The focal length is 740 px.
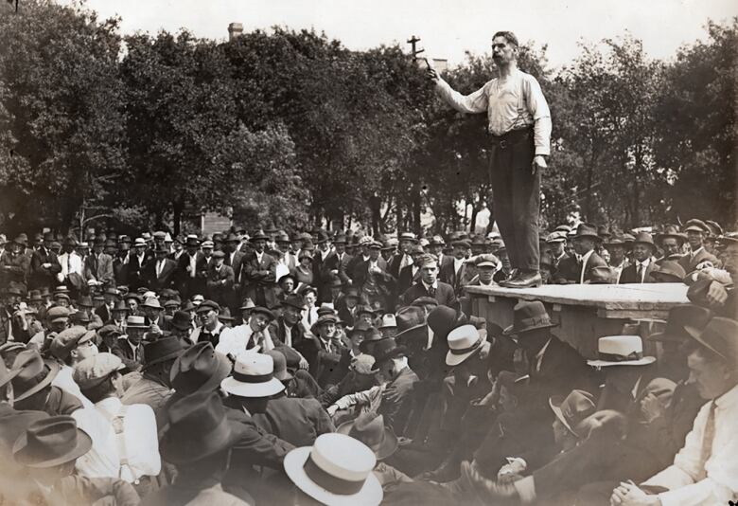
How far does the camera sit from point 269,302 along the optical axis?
799cm

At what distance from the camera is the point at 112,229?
9.05 m

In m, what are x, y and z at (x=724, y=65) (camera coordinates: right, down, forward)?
(2.54, -1.33, 5.27)

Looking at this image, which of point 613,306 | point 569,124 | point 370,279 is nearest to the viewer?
point 613,306

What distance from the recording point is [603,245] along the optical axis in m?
6.85

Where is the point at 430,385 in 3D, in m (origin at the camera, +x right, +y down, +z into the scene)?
(0.46, 0.99, 5.54)

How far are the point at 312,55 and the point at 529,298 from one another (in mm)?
3495

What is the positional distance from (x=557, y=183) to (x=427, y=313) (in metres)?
1.54

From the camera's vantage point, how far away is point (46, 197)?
6.85 metres

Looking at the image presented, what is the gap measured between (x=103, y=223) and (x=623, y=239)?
5.82 m

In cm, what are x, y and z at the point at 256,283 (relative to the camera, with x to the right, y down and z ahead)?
(-129, 35, 848)

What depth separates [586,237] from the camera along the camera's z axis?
20.6ft

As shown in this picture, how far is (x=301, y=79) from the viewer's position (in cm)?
730

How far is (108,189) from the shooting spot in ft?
22.1

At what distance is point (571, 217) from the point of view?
22.5 ft

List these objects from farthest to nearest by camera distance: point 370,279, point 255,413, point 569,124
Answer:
point 370,279, point 569,124, point 255,413

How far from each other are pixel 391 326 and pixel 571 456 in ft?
6.79

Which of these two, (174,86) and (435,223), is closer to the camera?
(174,86)

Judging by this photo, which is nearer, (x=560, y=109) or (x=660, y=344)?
(x=660, y=344)

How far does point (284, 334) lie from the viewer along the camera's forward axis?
6961 millimetres

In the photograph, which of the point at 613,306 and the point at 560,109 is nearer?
the point at 613,306

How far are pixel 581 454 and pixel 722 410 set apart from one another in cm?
89

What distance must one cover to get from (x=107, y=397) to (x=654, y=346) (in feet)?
12.2
